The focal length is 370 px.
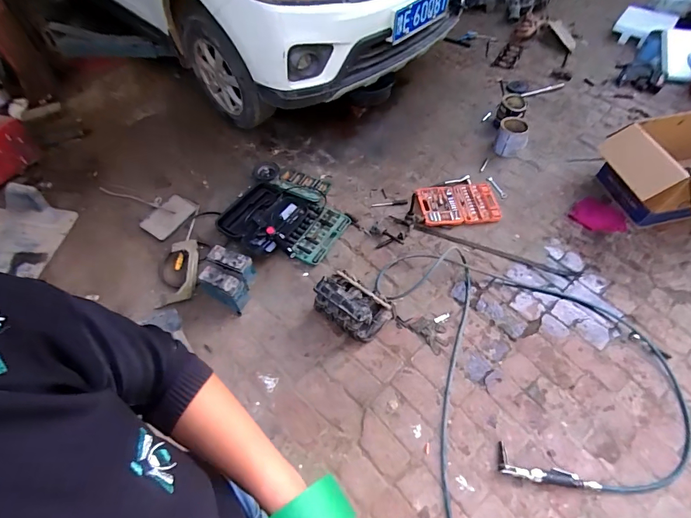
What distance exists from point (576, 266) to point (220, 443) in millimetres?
1741

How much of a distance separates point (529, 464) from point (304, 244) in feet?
3.994

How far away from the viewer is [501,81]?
2.375 meters

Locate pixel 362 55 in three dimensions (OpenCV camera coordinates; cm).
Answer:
(8.0, -94.2, 173.0)

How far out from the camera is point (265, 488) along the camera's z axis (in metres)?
0.355

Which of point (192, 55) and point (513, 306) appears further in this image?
point (192, 55)

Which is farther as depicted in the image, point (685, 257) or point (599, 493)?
point (685, 257)

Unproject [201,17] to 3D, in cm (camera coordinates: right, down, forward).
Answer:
(-67.4, -112.9, 174.8)

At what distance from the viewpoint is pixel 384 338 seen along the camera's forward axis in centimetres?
151.8

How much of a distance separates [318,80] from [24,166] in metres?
1.691

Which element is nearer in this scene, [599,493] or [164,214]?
[599,493]

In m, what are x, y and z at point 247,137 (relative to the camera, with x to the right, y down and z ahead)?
(-0.597, -0.739, 2.287)

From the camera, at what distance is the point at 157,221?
1902 millimetres

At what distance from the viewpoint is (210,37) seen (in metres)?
1.814

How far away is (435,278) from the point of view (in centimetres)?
165.4

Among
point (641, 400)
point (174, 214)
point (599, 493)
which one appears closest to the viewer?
point (599, 493)

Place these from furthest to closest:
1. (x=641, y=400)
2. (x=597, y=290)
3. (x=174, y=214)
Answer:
1. (x=174, y=214)
2. (x=597, y=290)
3. (x=641, y=400)

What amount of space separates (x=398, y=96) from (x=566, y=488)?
6.659 ft

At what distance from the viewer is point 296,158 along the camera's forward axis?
2.117m

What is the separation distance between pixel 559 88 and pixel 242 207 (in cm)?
208.3

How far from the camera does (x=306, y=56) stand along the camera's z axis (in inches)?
63.97

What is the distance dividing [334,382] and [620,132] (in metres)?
1.671

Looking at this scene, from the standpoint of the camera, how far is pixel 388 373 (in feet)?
4.776
